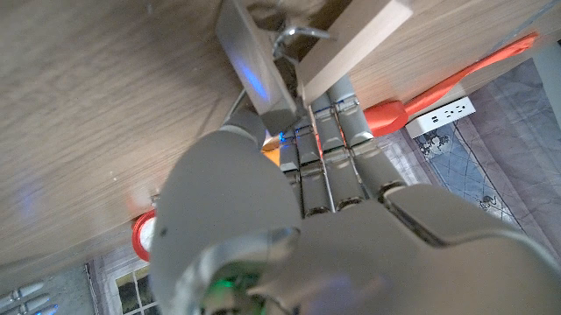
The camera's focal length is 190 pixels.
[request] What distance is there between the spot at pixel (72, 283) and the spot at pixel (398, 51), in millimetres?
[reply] It's about 1194 millimetres.
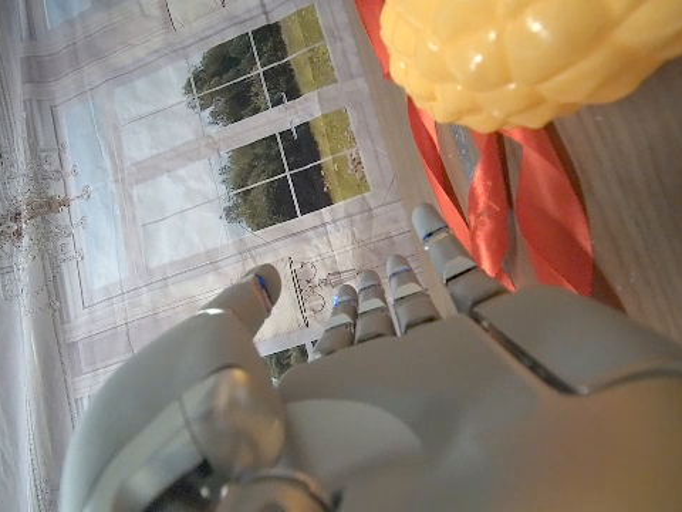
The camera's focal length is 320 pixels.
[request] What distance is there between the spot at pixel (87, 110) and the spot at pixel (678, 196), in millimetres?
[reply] It's about 816 millimetres.
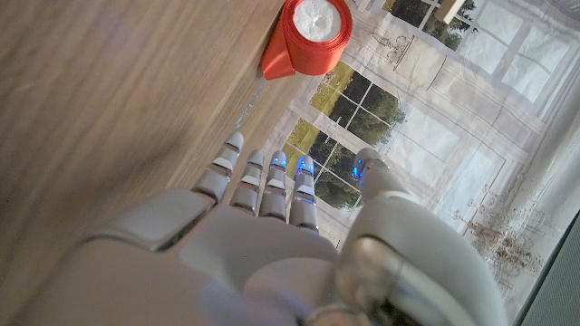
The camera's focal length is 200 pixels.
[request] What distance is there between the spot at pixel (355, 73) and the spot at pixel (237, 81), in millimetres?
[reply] It's about 451 millimetres.
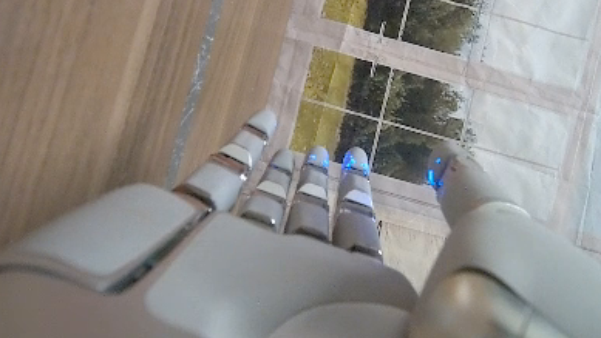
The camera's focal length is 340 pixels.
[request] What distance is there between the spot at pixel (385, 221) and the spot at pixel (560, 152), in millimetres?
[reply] It's about 292 millimetres.
